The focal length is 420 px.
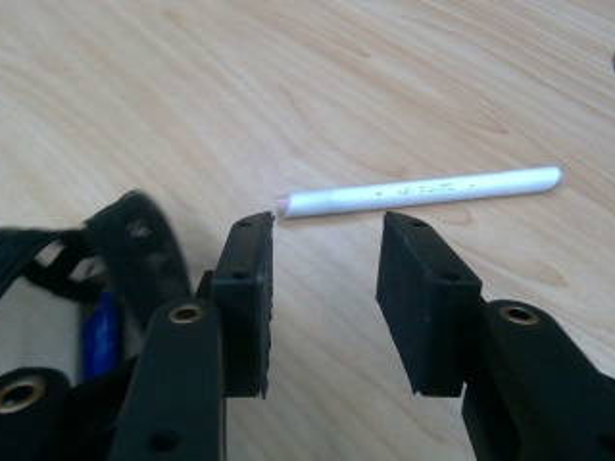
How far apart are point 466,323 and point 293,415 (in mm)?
123

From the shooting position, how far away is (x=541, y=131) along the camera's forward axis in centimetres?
24.5

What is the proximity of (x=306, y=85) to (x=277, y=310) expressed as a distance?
0.146 meters

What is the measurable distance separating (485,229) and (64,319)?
0.697ft

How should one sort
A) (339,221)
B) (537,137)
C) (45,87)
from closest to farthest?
(339,221), (537,137), (45,87)

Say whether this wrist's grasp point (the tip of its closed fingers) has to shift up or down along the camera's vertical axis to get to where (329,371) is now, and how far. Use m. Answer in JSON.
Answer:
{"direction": "down", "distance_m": 0.056}

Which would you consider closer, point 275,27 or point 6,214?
point 6,214

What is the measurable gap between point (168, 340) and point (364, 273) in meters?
0.151

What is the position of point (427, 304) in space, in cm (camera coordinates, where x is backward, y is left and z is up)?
(-7.6, -2.1, -1.3)

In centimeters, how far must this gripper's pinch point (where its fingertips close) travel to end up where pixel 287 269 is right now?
9.5

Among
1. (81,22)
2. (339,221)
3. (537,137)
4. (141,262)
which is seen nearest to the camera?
(141,262)

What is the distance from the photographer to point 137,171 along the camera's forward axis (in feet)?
0.769

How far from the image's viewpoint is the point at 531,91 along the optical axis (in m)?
0.259

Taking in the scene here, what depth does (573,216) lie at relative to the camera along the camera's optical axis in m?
0.219

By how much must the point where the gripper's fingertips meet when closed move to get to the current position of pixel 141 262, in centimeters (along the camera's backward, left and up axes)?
(-2.9, 6.1, -0.5)

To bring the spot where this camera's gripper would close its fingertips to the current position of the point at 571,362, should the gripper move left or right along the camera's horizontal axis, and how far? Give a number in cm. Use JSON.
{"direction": "right", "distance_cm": 3.4}

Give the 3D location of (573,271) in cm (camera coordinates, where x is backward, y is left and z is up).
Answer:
(-20.5, -12.7, -2.0)

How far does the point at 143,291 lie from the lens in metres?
0.137

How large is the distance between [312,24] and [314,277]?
189 millimetres

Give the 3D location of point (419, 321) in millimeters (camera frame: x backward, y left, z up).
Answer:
(-79, -21, -17)

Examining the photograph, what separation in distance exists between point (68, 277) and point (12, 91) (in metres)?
0.164

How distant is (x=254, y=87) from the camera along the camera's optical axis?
264 mm

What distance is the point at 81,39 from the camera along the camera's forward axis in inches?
11.38

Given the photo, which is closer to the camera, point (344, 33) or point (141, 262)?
point (141, 262)

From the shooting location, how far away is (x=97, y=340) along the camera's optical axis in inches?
7.18

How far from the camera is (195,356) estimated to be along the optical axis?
60 millimetres
